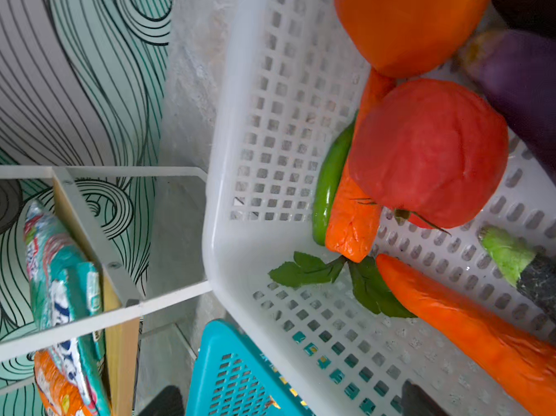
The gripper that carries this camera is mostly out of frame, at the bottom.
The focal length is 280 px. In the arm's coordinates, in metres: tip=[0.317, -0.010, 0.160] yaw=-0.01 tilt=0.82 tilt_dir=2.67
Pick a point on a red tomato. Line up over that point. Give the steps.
Red tomato: pixel (427, 156)
Spot straight below the gripper: (414, 305)
Gap right in the image: about 0.017 m
Gap up in the image: about 0.080 m
Image right, in the arm's axes = (cos(yaw), sin(yaw)) = (cos(-0.01), sin(-0.01)) = (1.000, -0.010)
Image up, in the arm's axes = (-sin(yaw), cos(yaw)) = (0.010, 1.000)
Move = gap right * image right + gap up * image up = 0.017 * (1.000, -0.010) + 0.080 * (0.010, 1.000) = (0.018, 0.080) m
New position = tip + move = (0.317, -0.010) + (0.018, 0.080) = (0.335, 0.070) m
Distance to move = sqrt(0.018^2 + 0.080^2) = 0.082 m
Already lined up (within 0.02 m)? 0.082 >= 0.02, so no
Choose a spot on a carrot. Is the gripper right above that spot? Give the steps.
Carrot: pixel (505, 354)
Spot straight below the gripper: (414, 305)
Gap right in the image: about 0.047 m
Gap up in the image: about -0.013 m
Image right, in the arm's axes = (cos(yaw), sin(yaw)) = (cos(-0.01), sin(-0.01)) = (1.000, -0.010)
Image up, in the arm's axes = (-sin(yaw), cos(yaw)) = (0.010, 1.000)
Move = gap right * image right + gap up * image up = 0.047 * (1.000, -0.010) + (-0.013) * (0.010, 1.000) = (0.047, -0.013) m
New position = tip + move = (0.317, -0.010) + (0.047, -0.013) = (0.364, -0.023) m
Distance to move = sqrt(0.047^2 + (-0.013)^2) = 0.049 m
Lined up (within 0.02 m)? 0.049 >= 0.02, so no
